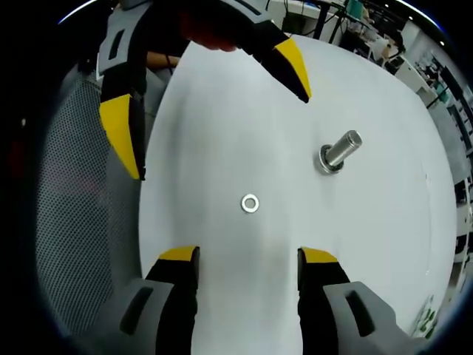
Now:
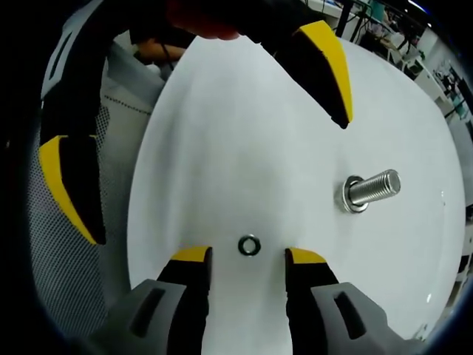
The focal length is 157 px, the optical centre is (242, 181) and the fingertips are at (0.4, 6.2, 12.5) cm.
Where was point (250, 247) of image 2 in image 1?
[250, 203]
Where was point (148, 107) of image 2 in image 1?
[151, 109]
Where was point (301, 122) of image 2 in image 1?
[280, 106]
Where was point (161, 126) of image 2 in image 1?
[166, 123]
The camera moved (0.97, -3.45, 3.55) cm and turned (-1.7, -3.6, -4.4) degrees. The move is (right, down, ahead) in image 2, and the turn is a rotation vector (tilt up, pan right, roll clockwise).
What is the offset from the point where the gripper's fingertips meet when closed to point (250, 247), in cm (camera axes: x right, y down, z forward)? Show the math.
Match in image 1: (250, 203)
Lens distortion: small
Corrected for the turn = (250, 203) rotated by (1.7, 3.6, 4.4) degrees = (258, 199)
Parallax in y = 199 - 247 = -48 px
Pixels from centre = 199 - 181 = 18 px
Depth = (focal length * move down - pixels from centre * move ahead) / parallax = (157 * (-3.45) - 18 * 3.55) / (-48) = (-541.65 - 63.9) / (-48) = -605.55 / (-48) = 12.6 cm
Right of the camera ≈ 0.8 cm
Down from the camera ≈ 5.6 cm
From the fingertips = (right, down, depth) - fingertips = (0.8, 5.6, 12.6) - (0.4, 6.2, 12.5) = (0.4, -0.6, 0.1) cm
Is that point where the fingertips would close? yes
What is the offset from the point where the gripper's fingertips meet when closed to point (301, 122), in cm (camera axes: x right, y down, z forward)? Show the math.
Match in image 1: (280, 106)
Lens distortion: too large to triangulate
Estimated depth ≈ 15.4 cm
Right of the camera ≈ 6.4 cm
Down from the camera ≈ -6.4 cm
From the fingertips = (right, down, depth) - fingertips = (6.4, -6.4, 15.4) - (0.4, 6.2, 12.5) = (6.0, -12.6, 2.9) cm
Is that point where the fingertips would close? no
